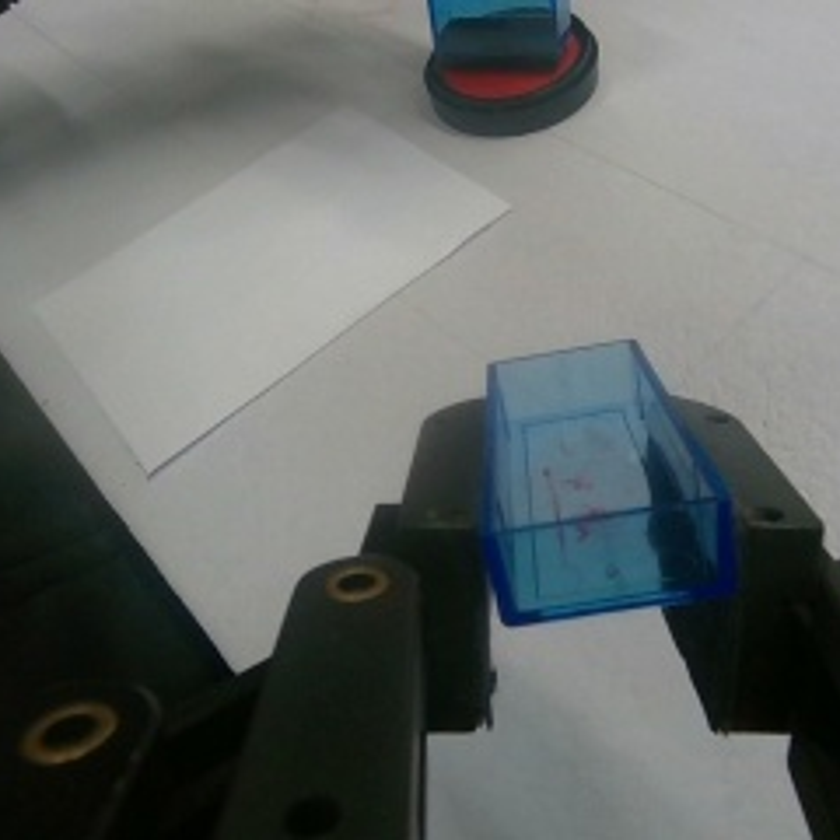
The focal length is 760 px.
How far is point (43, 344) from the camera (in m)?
0.267
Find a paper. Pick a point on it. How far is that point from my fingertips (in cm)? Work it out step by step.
Where the fingertips would meet: pixel (566, 463), depth ≈ 11.2 cm
Paper: pixel (246, 281), depth ≈ 26.9 cm
Forward = object depth - fingertip depth = 26.9 - 11.2 = 15.7 cm
Right of the fingertips ≈ -10.0 cm
Down from the fingertips ≈ -5.5 cm
Total distance = sqrt(forward^2 + right^2 + down^2) = sqrt(15.7^2 + (-10.0)^2 + (-5.5)^2) = 19.4 cm
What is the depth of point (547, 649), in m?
0.182
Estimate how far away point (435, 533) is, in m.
0.076
